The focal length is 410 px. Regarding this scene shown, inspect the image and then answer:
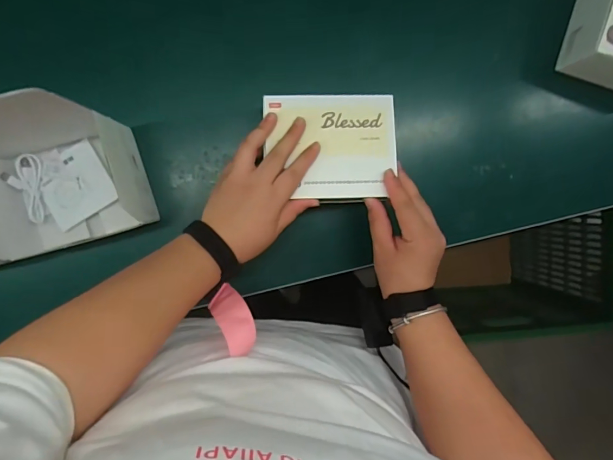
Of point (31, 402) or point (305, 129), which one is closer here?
point (31, 402)

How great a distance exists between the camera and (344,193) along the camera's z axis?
44.7 centimetres

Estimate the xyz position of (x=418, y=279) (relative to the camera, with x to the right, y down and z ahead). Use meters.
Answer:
(0.118, 0.052, 0.432)

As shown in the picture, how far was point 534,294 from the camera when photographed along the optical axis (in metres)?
1.21

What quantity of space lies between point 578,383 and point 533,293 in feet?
2.13

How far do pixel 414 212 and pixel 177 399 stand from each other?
28.3 centimetres

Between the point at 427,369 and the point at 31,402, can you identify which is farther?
the point at 427,369

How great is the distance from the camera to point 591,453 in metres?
1.54

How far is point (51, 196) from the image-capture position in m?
0.48

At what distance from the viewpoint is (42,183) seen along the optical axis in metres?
0.47

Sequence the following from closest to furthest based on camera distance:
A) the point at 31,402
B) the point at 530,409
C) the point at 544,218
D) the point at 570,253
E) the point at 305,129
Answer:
the point at 31,402
the point at 305,129
the point at 544,218
the point at 570,253
the point at 530,409

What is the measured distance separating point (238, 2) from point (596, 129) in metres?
0.65

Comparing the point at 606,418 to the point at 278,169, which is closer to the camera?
the point at 278,169

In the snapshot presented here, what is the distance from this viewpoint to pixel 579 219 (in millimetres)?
1019

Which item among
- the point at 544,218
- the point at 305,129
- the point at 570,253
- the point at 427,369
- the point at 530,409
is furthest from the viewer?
the point at 530,409

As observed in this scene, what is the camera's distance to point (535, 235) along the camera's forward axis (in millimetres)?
1165

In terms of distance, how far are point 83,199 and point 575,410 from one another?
1853mm

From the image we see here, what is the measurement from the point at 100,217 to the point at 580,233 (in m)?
1.06

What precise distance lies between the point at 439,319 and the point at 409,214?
0.379 feet

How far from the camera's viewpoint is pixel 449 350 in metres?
0.41

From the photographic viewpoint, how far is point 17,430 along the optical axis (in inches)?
9.25

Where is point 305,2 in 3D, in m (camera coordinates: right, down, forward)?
(-0.002, -0.453, 0.819)

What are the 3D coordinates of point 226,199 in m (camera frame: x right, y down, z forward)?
(-0.082, -0.031, 0.420)
